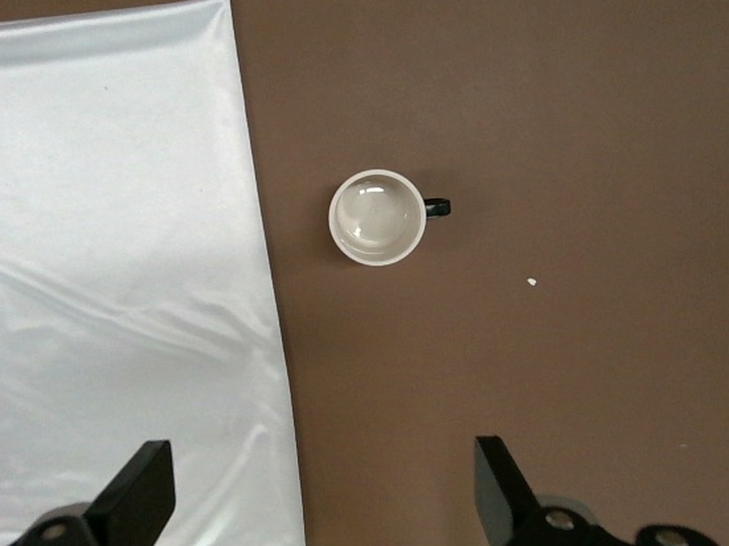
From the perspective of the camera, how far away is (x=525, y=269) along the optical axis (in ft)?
1.971

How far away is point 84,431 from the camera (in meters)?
0.622

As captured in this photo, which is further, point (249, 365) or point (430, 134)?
point (249, 365)

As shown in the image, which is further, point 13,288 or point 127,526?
point 13,288

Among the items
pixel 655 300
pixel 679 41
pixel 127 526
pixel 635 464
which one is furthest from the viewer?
pixel 635 464

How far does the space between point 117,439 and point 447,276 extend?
44.8 cm

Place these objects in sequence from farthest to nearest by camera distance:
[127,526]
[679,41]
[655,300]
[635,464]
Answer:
1. [635,464]
2. [655,300]
3. [679,41]
4. [127,526]

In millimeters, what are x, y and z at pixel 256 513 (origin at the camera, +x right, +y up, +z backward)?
(-136, -302, -646)

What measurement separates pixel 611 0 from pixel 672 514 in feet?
2.080

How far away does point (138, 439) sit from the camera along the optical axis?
2.052 feet

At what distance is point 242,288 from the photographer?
1.950 ft

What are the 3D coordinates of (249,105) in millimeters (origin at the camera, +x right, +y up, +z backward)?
(-127, 186, -558)

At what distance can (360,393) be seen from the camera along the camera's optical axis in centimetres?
62.4

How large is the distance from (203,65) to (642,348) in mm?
607

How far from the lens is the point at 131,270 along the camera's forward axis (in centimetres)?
58.7

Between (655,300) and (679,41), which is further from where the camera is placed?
(655,300)

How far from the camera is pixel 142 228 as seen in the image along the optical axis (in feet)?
1.897

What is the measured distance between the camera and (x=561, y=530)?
0.335ft

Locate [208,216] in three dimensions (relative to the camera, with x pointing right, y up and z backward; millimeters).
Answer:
(-177, 65, -578)

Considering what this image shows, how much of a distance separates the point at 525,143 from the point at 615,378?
30.8 centimetres

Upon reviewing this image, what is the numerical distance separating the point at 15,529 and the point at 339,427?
43.3 centimetres

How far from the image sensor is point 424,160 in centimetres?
57.5

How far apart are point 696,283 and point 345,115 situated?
459 millimetres
